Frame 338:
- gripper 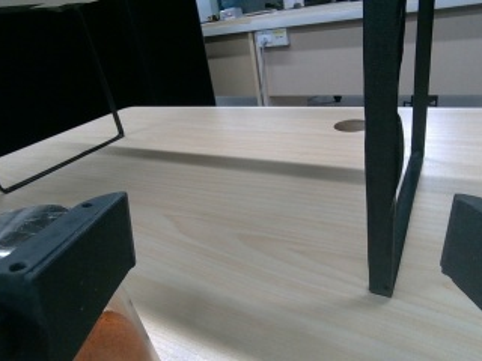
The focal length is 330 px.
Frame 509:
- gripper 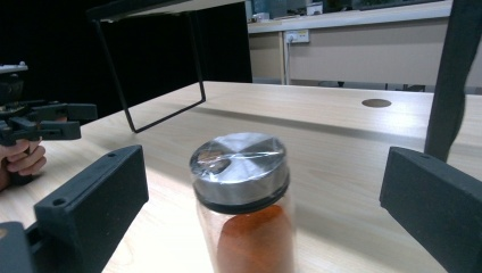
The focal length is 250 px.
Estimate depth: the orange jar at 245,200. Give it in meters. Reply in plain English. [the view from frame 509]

The orange jar at 245,200 is at a depth of 0.13 m.

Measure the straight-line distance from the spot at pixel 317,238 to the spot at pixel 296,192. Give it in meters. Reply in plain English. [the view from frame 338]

Between the spot at pixel 317,238 and the spot at pixel 296,192, the distance is 0.07 m.

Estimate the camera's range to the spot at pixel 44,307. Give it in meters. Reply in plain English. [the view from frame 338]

The spot at pixel 44,307 lies at roughly 0.06 m from the camera.

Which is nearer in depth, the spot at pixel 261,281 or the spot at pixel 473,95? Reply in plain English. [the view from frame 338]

Comparing how far the spot at pixel 261,281 and the spot at pixel 473,95 are from the camera, the nearer is the spot at pixel 261,281.

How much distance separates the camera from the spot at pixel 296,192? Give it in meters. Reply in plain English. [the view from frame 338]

The z-distance from the camera to the spot at pixel 296,192 is 0.31 m.

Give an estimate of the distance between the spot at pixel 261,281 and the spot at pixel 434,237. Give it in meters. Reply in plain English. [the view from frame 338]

As the crow flies, the spot at pixel 261,281 to the spot at pixel 434,237 is 0.13 m.

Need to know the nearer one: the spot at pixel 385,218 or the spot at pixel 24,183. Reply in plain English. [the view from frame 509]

Of the spot at pixel 385,218 and the spot at pixel 24,183, the lower depth value goes to the spot at pixel 385,218.

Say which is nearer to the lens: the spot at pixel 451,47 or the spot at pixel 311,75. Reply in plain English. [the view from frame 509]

In the comparison between the spot at pixel 451,47 and the spot at pixel 311,75, the closer to the camera is the spot at pixel 451,47.

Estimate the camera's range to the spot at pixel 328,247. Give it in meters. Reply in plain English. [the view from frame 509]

The estimated depth of the spot at pixel 328,247 from the camera is 0.20 m.

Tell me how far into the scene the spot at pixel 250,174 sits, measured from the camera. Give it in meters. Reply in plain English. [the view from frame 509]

The distance between the lens and the spot at pixel 250,174 is 0.13 m.

